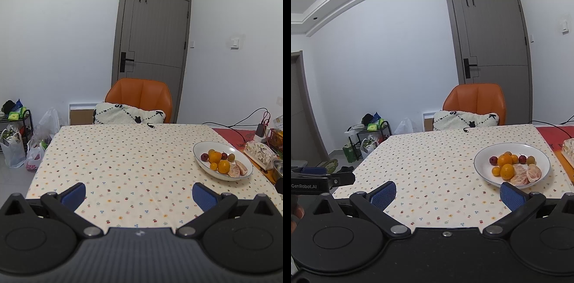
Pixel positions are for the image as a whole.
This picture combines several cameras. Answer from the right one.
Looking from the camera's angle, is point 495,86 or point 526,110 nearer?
point 495,86

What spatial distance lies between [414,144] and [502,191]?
0.571 metres

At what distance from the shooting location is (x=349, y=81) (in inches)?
79.58

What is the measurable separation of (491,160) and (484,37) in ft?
5.400

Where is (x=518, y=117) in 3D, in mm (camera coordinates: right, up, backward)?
(1039, 294, -1778)

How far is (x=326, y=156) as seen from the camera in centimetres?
242.2

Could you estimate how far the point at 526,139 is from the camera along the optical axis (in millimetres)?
535

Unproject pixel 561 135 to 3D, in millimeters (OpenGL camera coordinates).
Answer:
(516, 28, -507)

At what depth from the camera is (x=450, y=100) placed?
1165mm

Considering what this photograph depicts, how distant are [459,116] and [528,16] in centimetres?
145.6

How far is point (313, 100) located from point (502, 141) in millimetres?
2925

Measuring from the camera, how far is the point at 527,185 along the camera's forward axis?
289mm

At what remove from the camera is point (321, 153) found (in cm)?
238.4

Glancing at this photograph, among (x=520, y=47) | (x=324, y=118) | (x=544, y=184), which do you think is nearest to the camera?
(x=544, y=184)

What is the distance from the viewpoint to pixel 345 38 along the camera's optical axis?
68.69 inches

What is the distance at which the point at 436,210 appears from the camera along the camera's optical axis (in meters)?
0.331

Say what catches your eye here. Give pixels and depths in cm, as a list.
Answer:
- white bowl (481, 162): 42.3 cm
- greenish fruit (531, 160): 37.7 cm
- floral-cloth table (434, 157): 54.8 cm

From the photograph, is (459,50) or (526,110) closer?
(459,50)
